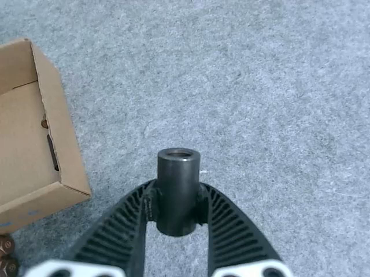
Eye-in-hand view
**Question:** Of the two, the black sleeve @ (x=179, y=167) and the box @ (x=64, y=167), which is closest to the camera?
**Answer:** the black sleeve

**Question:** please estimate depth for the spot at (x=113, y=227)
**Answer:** about 9.2 centimetres

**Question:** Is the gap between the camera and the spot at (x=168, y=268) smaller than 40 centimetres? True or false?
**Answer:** true

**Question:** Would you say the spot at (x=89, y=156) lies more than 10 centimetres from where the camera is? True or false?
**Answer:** true

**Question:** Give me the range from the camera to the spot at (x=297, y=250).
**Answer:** about 20.3 centimetres

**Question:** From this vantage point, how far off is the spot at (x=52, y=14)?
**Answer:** about 32.1 centimetres

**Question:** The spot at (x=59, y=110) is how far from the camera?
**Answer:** about 23.9 centimetres

